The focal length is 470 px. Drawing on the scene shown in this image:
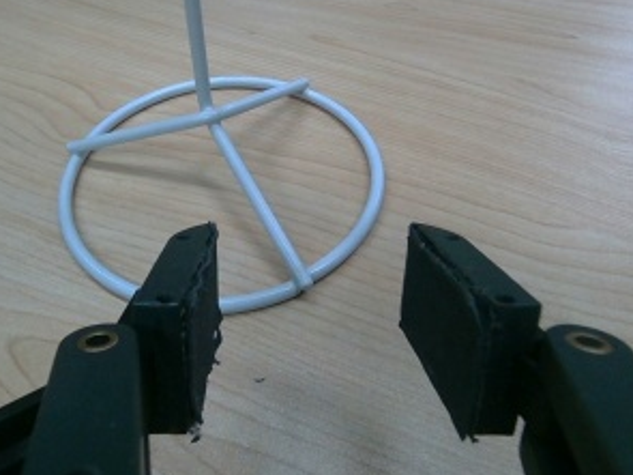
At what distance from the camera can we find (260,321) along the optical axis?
15.5 cm

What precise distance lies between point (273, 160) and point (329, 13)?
0.14m

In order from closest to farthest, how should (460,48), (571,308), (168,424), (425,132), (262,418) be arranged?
(168,424)
(262,418)
(571,308)
(425,132)
(460,48)

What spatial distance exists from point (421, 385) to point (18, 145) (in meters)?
0.20

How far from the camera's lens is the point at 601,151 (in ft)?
0.70

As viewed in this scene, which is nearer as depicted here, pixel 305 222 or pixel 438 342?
pixel 438 342

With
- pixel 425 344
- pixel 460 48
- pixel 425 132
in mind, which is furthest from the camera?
pixel 460 48

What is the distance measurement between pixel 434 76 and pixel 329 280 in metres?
0.14

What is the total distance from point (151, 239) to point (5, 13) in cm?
22.8

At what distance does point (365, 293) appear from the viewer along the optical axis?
0.16 meters

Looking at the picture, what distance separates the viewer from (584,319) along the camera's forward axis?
6.37 inches

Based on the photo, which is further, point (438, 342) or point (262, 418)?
point (262, 418)

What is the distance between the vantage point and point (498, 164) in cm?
20.6

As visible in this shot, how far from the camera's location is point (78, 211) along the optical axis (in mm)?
180

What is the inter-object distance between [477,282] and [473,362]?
1.3 cm

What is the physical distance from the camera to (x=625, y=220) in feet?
0.62

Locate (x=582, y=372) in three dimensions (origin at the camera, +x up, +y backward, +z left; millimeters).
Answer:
(-18, -65, -35)

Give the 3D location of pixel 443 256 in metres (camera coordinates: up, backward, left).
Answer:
(-0.004, -0.091, -0.024)

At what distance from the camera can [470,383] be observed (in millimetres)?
79

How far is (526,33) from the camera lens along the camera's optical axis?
27.7 cm

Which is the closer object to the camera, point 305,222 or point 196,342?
point 196,342

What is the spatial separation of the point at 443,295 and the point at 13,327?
0.14 m

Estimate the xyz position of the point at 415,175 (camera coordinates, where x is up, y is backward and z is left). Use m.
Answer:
(0.026, -0.201, -0.041)
